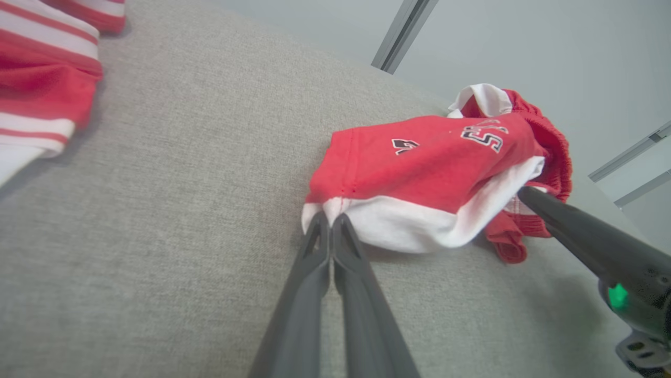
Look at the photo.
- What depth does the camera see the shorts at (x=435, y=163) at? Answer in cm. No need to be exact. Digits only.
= 11
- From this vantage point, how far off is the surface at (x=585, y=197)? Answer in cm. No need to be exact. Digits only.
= 39
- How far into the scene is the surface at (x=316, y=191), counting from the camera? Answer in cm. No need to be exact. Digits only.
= 10
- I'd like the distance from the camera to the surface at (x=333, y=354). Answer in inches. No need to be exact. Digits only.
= 4
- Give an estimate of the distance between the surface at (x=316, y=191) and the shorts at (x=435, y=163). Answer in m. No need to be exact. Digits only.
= 0.05
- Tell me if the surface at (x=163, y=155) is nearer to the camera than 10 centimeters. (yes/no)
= no
